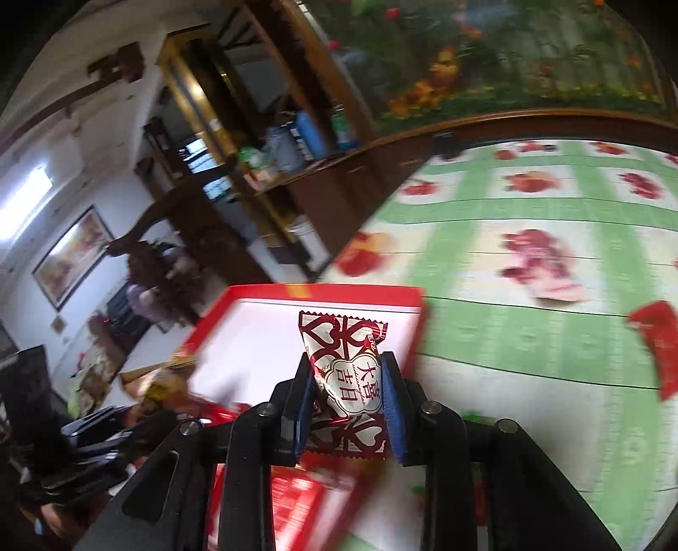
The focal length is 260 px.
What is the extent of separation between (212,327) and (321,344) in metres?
0.26

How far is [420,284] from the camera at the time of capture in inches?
9.70

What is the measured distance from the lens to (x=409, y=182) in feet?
1.50

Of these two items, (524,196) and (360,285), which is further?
(524,196)

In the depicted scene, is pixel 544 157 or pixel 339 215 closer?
pixel 544 157

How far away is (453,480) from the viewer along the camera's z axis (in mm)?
48

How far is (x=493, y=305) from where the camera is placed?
0.19 meters

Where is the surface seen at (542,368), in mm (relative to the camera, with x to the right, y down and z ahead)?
(128, 50, 128)

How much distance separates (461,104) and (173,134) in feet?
12.43

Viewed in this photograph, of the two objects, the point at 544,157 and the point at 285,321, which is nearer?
the point at 285,321

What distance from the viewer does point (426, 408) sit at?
0.08 m

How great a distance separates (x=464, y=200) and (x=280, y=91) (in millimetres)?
2130

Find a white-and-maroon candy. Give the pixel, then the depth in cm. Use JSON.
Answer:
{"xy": [348, 381], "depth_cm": 10.6}

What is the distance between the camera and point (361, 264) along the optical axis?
1.045 feet

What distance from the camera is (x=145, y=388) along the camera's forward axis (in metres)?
0.14

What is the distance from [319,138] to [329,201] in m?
0.41

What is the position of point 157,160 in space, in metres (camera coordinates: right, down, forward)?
(-2.617, -1.839, 2.581)

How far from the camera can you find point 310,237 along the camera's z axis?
6.484 feet
